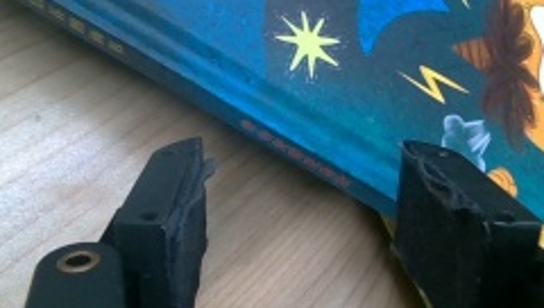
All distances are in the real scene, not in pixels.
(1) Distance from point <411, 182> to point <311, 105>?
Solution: 3.0 centimetres
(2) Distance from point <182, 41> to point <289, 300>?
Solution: 7.0 centimetres
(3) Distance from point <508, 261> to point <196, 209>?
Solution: 5.0 centimetres
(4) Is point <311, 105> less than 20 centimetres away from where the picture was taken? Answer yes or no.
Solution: yes
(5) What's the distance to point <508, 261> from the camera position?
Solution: 7.1 centimetres
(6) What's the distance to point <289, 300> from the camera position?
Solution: 12.7 centimetres
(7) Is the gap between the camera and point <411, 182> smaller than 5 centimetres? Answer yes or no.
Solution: no
